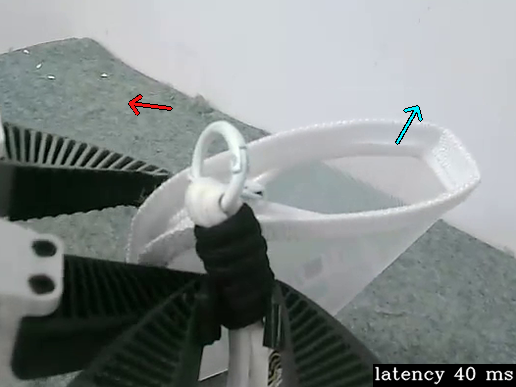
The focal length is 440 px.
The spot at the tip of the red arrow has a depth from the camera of 58.5 cm.
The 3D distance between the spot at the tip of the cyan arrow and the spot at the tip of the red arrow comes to 35.7 cm.
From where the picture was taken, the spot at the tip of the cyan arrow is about 45.7 cm away.
